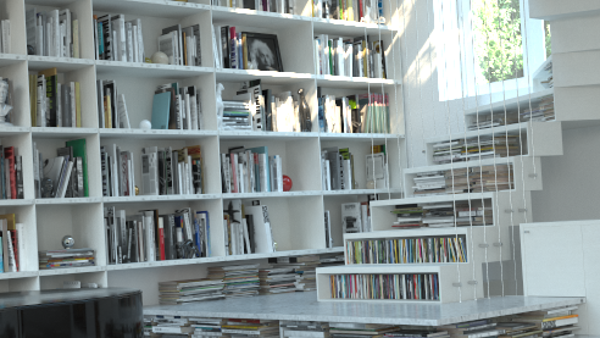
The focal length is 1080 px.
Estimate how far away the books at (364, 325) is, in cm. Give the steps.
Endpoints: (329, 326), (393, 326)
True size ≈ 28.8 cm
Apparent size = 393 - 329 = 64 px
Depth = focal length * true size / apparent size = 1080 * 28.8 / 64 = 486.0 cm
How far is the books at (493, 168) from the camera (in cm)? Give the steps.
Endpoints: (470, 169), (511, 167)
True size ≈ 22.1 cm
Apparent size = sqrt((511 - 470)^2 + (169 - 167)^2) = 41 px
Depth = focal length * true size / apparent size = 1080 * 22.1 / 41 = 582.1 cm
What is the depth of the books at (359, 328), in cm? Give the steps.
Endpoints: (330, 327), (393, 328)
True size ≈ 28.6 cm
Apparent size = sqrt((393 - 330)^2 + (328 - 327)^2) = 63 px
Depth = focal length * true size / apparent size = 1080 * 28.6 / 63 = 490.3 cm
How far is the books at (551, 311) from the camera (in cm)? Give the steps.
Endpoints: (516, 315), (577, 309)
True size ≈ 28.9 cm
Apparent size = sqrt((577 - 516)^2 + (315 - 309)^2) = 61 px
Depth = focal length * true size / apparent size = 1080 * 28.9 / 61 = 511.7 cm
